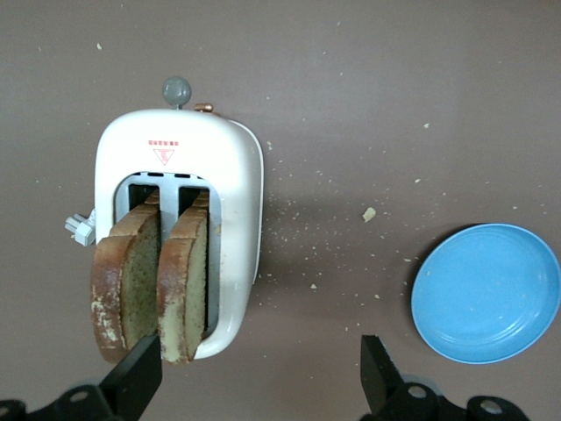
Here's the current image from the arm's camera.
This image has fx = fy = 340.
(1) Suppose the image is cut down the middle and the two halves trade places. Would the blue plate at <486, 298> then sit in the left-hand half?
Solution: yes
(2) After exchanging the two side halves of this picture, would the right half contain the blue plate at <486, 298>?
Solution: no
